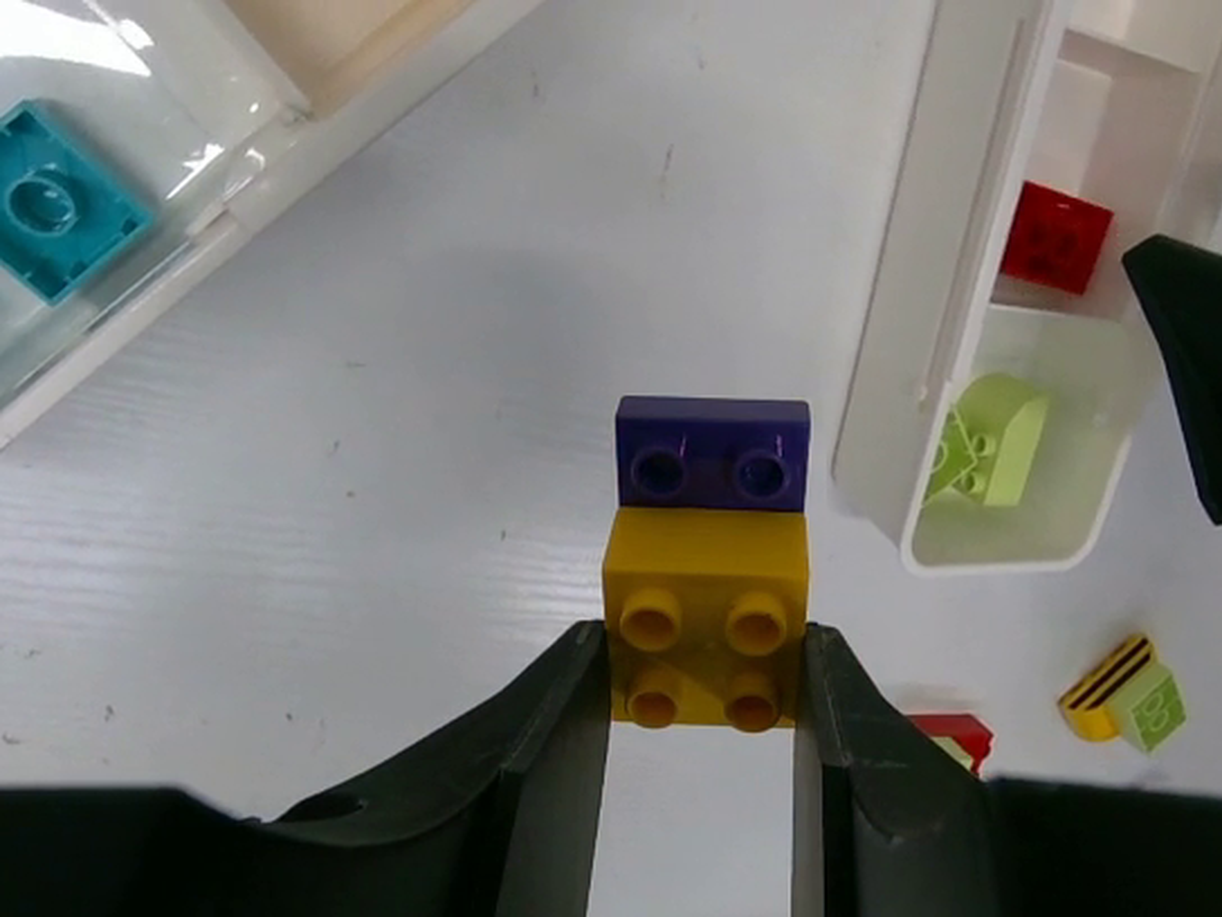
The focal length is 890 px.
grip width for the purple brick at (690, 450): 1.8 cm
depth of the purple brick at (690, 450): 14.2 cm
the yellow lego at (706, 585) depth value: 13.3 cm
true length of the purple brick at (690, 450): 3.1 cm
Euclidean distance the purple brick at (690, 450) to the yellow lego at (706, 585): 2.3 cm
